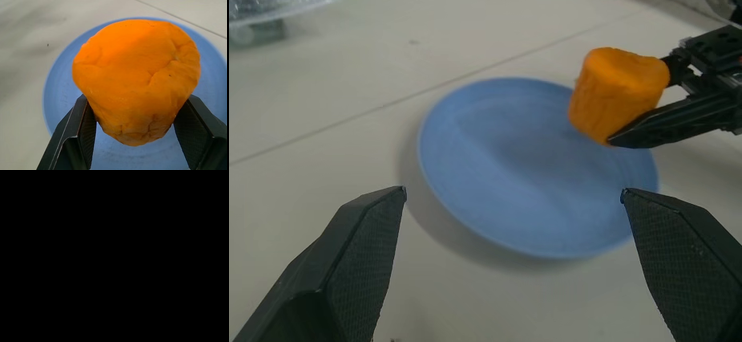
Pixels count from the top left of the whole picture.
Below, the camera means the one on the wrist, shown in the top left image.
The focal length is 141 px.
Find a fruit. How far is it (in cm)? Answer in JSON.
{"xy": [136, 77], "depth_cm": 6.0}
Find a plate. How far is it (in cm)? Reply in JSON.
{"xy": [56, 95], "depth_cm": 17.0}
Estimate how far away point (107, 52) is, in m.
0.07
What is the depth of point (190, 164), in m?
0.07
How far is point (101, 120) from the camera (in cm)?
7.4
